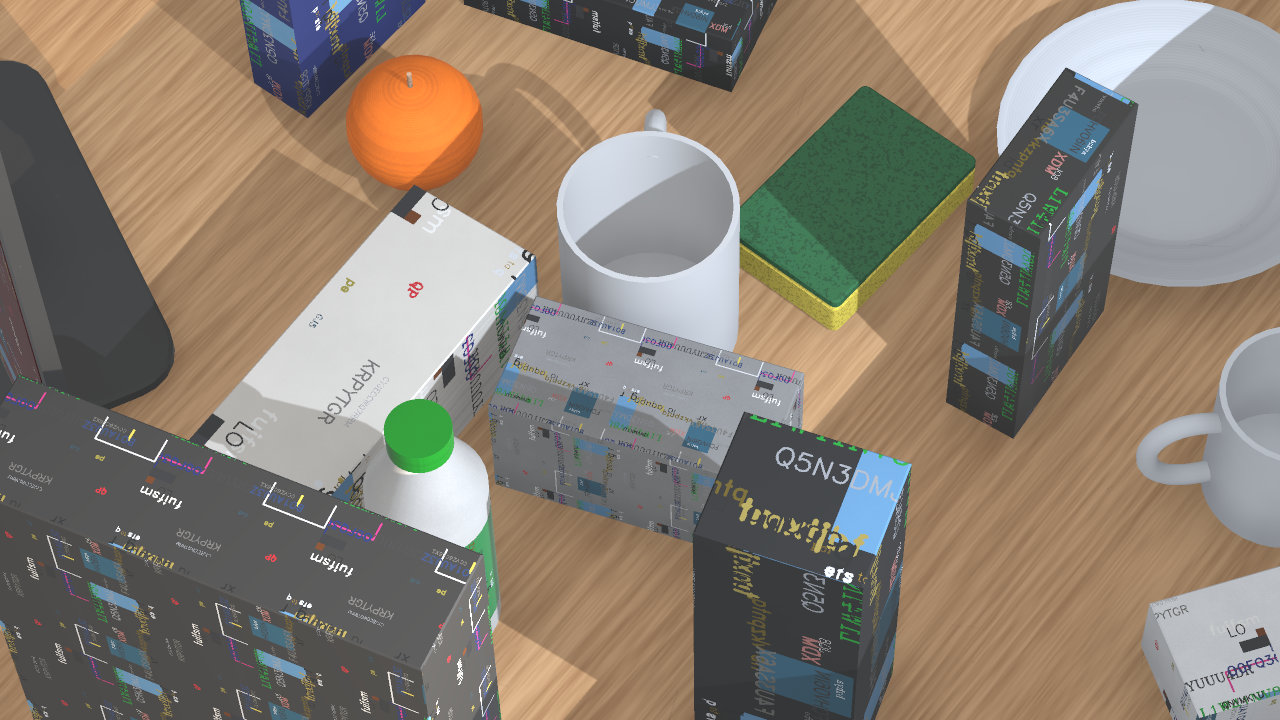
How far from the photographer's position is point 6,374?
1806 millimetres

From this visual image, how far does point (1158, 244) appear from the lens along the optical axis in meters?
1.839

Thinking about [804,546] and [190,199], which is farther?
[190,199]

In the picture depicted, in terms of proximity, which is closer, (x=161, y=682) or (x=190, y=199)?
(x=161, y=682)

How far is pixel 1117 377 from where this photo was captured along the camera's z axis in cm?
180.6

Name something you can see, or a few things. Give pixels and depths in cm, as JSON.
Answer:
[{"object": "mug", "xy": [1228, 453], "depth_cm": 171.6}]

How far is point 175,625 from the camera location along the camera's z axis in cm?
146.4

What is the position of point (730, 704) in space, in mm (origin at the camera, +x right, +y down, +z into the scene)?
(41, 155, 1663)

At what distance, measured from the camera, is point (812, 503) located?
1547 mm

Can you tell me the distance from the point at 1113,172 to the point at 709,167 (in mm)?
194

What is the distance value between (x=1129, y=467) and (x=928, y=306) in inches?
5.18

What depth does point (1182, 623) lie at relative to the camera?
1686 millimetres

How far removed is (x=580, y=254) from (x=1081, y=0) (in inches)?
14.06

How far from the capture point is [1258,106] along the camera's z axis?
1.882 meters

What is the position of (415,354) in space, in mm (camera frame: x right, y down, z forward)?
(-105, -3, 1733)

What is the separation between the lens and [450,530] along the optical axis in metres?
1.633

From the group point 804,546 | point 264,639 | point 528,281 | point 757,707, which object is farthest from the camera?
point 528,281

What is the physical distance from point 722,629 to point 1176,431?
0.830ft
